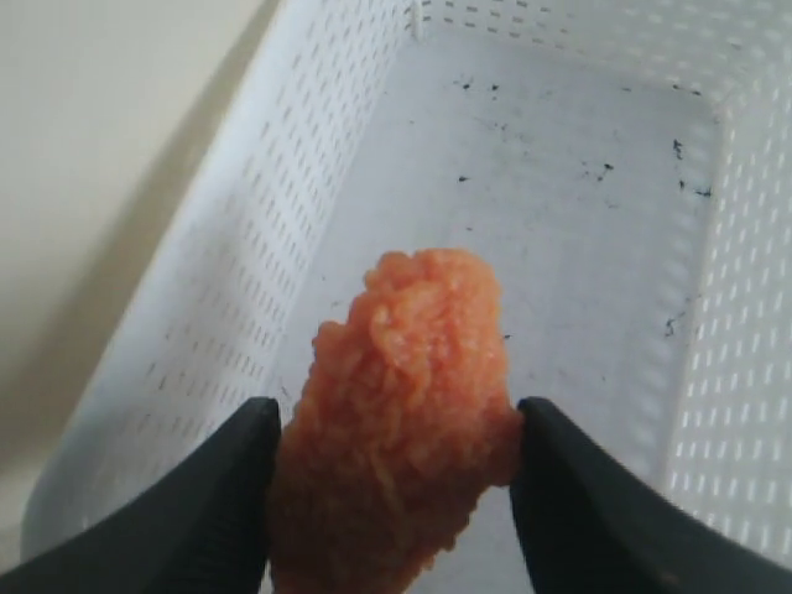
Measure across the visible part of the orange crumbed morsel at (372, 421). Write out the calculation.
Actual size ≈ 3.9 cm
Edges: (291, 421), (520, 421)
Size in the image = 520 - 291 = 229 px
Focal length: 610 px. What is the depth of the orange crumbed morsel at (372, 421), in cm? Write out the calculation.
Distance from the camera = focal length * actual size / size in the image = 610 * 3.9 / 229 = 10.4 cm
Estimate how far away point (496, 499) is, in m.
0.186
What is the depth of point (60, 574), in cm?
6.2
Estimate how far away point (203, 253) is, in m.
0.130
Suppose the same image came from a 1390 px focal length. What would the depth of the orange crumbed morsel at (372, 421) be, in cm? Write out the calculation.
Distance from the camera = focal length * actual size / size in the image = 1390 * 3.9 / 229 = 23.7 cm
